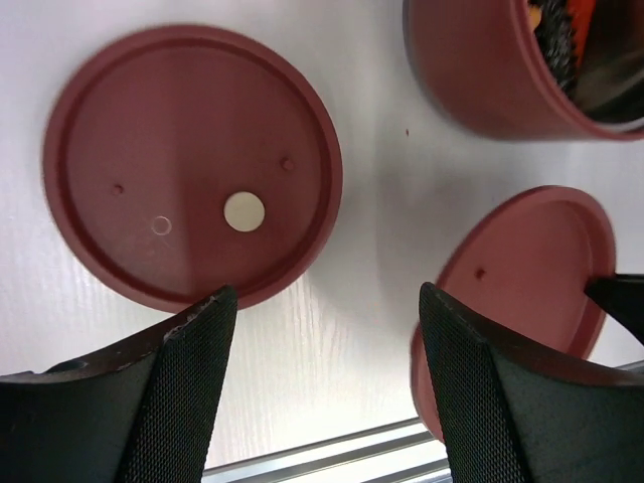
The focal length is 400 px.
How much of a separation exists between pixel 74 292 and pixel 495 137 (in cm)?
24.9

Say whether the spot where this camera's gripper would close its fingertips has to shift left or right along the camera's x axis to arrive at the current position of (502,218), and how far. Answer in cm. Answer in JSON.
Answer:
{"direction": "right", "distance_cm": 7.5}

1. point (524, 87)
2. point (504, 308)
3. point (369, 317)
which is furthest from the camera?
point (369, 317)

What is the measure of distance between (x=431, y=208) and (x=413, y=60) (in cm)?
9.2

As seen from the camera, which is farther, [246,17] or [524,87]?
[246,17]

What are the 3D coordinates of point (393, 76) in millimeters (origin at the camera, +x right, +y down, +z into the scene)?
(39, -99, 235)

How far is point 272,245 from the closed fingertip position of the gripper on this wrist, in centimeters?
8.1

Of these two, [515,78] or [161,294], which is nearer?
[515,78]

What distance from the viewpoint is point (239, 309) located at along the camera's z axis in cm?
21.4

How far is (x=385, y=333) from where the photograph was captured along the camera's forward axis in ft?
0.88

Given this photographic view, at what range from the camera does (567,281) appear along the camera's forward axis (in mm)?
214

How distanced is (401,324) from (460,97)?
14.9 cm

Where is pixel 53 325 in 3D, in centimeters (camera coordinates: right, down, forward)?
(-14.3, 4.3, 20.4)

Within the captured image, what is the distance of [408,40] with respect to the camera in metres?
0.23

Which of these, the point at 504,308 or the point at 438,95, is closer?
the point at 504,308

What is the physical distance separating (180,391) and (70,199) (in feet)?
0.46

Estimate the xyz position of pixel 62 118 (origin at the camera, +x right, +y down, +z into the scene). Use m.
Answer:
(-0.122, -0.057, 0.179)

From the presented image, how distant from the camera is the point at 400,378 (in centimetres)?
28.1

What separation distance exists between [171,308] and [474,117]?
0.19m

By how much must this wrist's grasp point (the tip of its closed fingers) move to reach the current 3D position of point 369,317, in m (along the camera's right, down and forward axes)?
(0.029, 0.031, 0.114)

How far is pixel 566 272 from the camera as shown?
0.693 feet

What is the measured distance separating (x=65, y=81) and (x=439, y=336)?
0.20m

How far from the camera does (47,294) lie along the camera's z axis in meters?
0.20

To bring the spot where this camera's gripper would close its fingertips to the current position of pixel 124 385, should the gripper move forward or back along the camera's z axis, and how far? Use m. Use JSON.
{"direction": "back", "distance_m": 0.079}

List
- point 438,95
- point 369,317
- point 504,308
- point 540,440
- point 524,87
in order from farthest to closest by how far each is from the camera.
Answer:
point 369,317
point 438,95
point 504,308
point 524,87
point 540,440

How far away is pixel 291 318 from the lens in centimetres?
24.5

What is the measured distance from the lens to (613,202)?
312 mm
